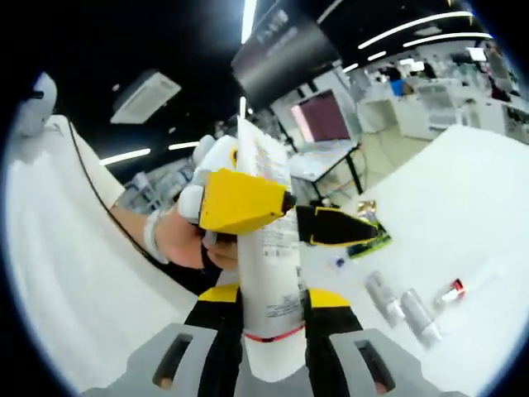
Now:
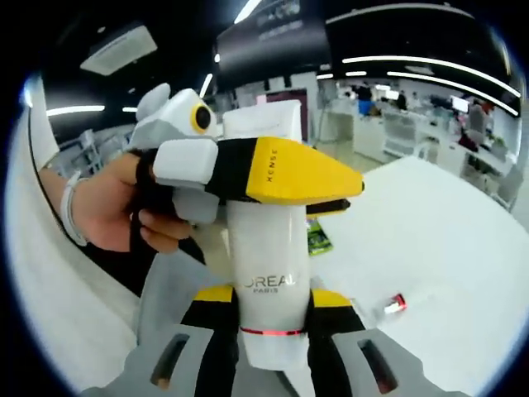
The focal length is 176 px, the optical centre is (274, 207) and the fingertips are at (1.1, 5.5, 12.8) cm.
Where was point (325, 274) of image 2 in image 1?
[385, 267]
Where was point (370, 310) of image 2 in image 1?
[430, 300]
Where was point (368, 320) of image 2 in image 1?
[428, 311]
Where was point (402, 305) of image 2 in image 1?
[459, 291]
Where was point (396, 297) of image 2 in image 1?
[454, 283]
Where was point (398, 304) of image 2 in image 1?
[456, 291]
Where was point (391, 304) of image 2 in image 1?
[449, 291]
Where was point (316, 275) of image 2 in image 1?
[377, 269]
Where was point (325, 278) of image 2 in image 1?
[385, 272]
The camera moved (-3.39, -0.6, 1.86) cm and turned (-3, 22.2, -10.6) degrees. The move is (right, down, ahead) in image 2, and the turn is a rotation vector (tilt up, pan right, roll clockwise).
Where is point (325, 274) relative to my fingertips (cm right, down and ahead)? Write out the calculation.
Same point in image 1: (385, 267)
Lens distortion: too large to triangulate
Depth: about 35.6 cm
Right of the camera: about 11.1 cm
Down from the camera: about 14.7 cm
From the fingertips = (right, down, depth) - fingertips = (11.1, 14.7, 35.6) - (1.1, 5.5, 12.8) = (10.0, 9.2, 22.8) cm
Between the fingers? no
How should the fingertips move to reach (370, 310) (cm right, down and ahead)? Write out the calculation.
Same point in image 1: (430, 300)
Lens distortion: too large to triangulate
Depth: about 26.2 cm
Right of the camera: about 18.7 cm
Down from the camera: about 20.2 cm
From the fingertips = (right, down, depth) - fingertips = (18.7, 20.2, 26.2) - (1.1, 5.5, 12.8) = (17.6, 14.7, 13.4) cm
Between the fingers? no
